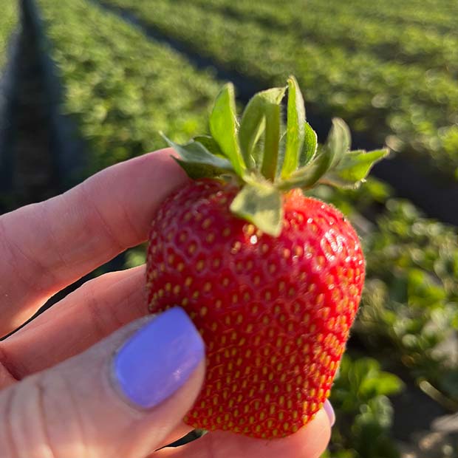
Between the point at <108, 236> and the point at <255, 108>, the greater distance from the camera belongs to the point at <108, 236>.
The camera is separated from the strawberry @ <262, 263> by 14 cm.
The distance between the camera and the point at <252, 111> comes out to 14 cm.
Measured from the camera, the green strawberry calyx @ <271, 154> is 14 cm away.
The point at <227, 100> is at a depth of 14 cm.
